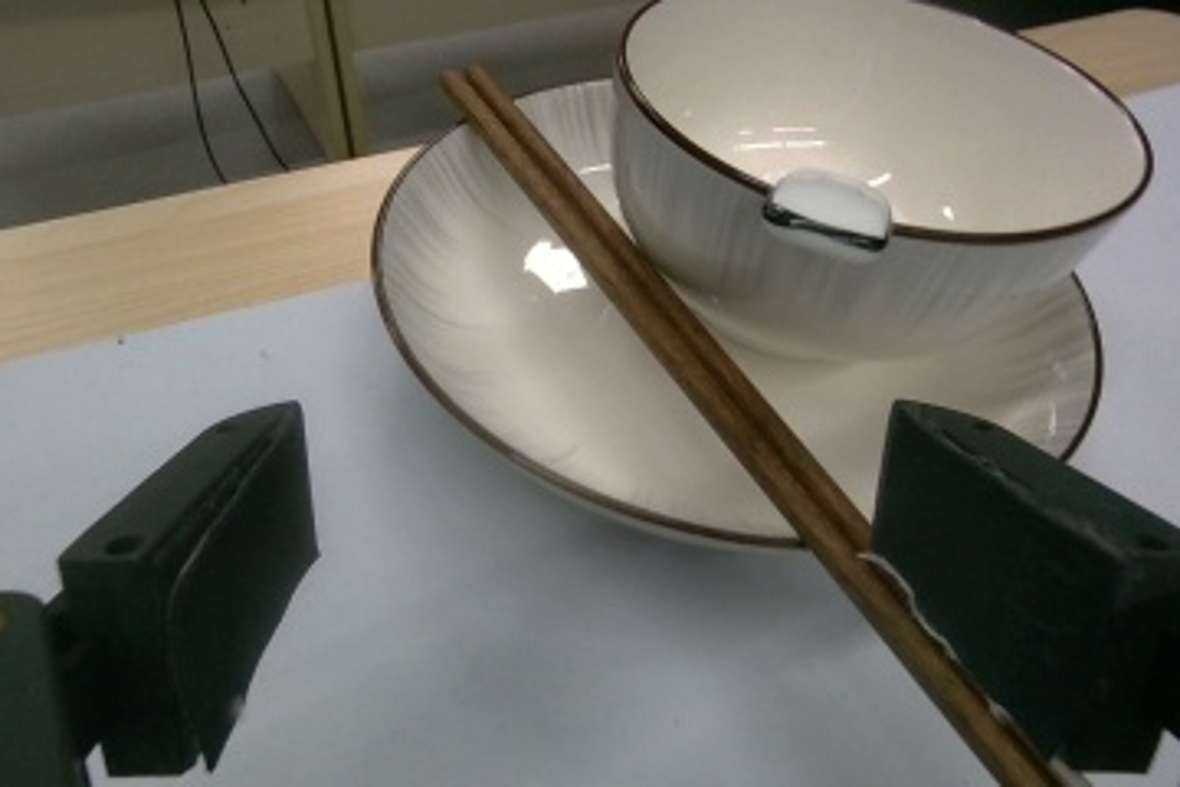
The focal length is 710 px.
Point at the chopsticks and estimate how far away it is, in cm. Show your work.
Pixel: (683, 352)
Endpoints: (732, 450), (776, 415)
Apparent size = sqrt((776 - 732)^2 + (450 - 415)^2) = 56 px
True size ≈ 1.2 cm
Distance from the camera = focal length * true size / apparent size = 710 * 1.2 / 56 = 15.2 cm
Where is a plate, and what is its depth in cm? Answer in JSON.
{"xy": [519, 378], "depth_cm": 18.4}
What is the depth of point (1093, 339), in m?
0.166
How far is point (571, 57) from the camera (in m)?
1.375
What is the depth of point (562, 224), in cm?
18.0
